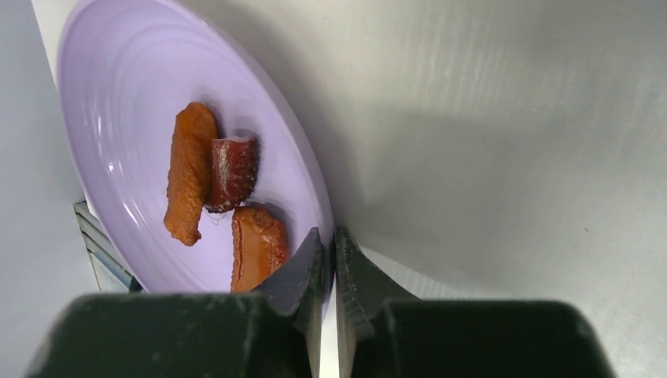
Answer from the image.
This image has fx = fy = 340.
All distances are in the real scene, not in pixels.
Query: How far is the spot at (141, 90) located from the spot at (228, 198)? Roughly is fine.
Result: 8cm
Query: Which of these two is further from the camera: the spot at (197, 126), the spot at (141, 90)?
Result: the spot at (141, 90)
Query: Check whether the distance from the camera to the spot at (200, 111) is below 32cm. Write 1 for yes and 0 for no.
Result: 1
